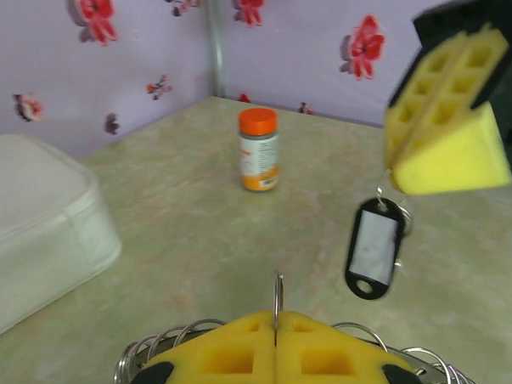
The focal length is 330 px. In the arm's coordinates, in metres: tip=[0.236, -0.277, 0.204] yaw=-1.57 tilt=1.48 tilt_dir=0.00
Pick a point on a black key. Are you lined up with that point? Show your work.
Black key: pixel (371, 246)
Where the gripper would land if lowered vertically: below the picture
Gap right in the picture ≈ 0.045 m
Gap up in the picture ≈ 0.057 m
Picture right, in the arm's axes = (cos(yaw), sin(yaw)) = (cos(-1.57), sin(-1.57)) = (0.001, -1.000)
Picture up, in the arm's axes = (-sin(yaw), cos(yaw)) = (1.000, 0.001)
Move = gap right × picture right + gap up × picture up = 0.045 × (0.001, -1.000) + 0.057 × (1.000, 0.001) = (0.057, -0.045) m
New position = tip + move = (0.236, -0.277) + (0.057, -0.045) = (0.293, -0.322) m
Length of the move = √(0.057² + (-0.045)²) = 0.073 m
Lined up (within 0.02 m)? 0.073 ≥ 0.02, so no
